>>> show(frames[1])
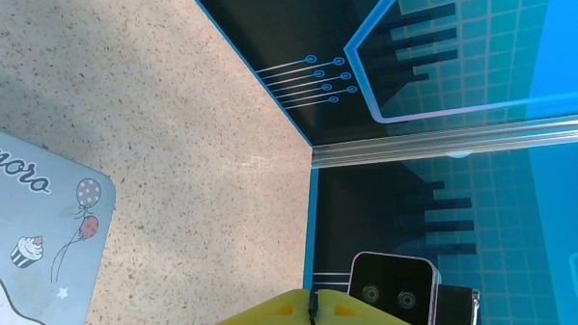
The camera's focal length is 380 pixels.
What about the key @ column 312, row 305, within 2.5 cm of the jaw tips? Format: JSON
{"result": true}
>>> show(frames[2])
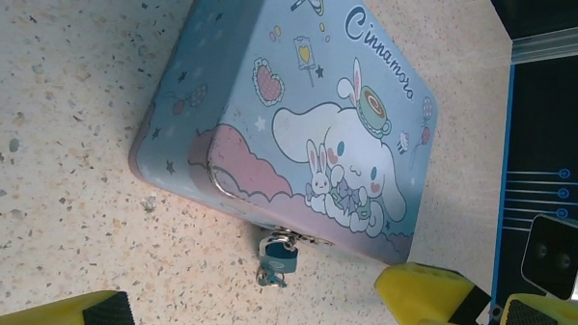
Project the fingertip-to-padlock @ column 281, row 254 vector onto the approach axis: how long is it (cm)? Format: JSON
{"result_cm": 12.1}
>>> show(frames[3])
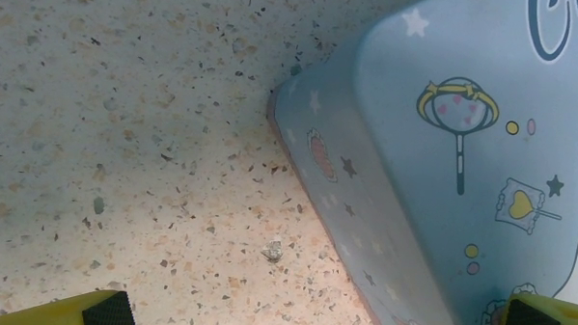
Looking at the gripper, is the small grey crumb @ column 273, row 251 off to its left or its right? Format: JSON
{"result": "left"}
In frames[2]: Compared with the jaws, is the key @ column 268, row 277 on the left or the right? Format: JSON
{"result": "left"}
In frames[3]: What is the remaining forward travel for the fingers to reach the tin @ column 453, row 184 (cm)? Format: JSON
{"result_cm": 0.6}
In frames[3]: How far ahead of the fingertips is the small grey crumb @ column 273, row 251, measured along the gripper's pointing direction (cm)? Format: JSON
{"result_cm": 5.0}
